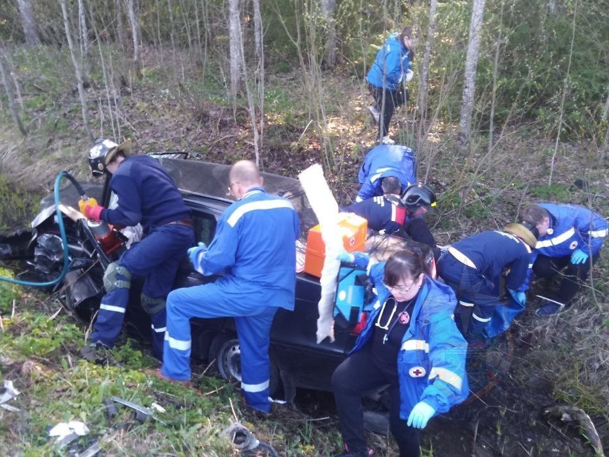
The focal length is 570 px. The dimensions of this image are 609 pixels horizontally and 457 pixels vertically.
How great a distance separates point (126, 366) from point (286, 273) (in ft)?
5.14

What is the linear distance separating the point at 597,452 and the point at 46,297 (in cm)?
480

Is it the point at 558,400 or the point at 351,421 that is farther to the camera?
the point at 558,400

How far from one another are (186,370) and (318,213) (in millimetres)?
1519

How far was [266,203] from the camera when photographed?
154 inches

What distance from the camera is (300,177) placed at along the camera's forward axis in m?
4.11

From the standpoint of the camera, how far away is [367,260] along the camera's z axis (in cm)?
399

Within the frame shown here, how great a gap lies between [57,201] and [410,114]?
555cm

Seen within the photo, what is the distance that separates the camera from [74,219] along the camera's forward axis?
516 cm

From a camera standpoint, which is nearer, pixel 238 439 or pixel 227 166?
pixel 238 439

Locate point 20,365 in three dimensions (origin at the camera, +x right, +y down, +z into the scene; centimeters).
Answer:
(-203, 98, 401)

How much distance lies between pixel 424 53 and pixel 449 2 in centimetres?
290

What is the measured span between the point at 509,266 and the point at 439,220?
209 cm

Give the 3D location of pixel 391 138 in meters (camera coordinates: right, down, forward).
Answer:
(1.19, -1.23, 7.95)

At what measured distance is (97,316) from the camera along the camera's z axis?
4.68 m

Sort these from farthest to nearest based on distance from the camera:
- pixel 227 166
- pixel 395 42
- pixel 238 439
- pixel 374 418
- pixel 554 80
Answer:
pixel 554 80
pixel 395 42
pixel 227 166
pixel 374 418
pixel 238 439

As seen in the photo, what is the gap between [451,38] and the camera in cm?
824

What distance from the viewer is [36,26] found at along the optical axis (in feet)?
40.0

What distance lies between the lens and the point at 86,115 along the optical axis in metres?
8.43

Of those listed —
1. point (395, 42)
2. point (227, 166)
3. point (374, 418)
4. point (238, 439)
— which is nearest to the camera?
point (238, 439)

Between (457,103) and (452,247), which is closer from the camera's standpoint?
(452,247)

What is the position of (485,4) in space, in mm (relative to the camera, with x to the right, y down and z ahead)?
(2512, -3119, 8184)

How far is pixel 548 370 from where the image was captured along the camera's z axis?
521 cm
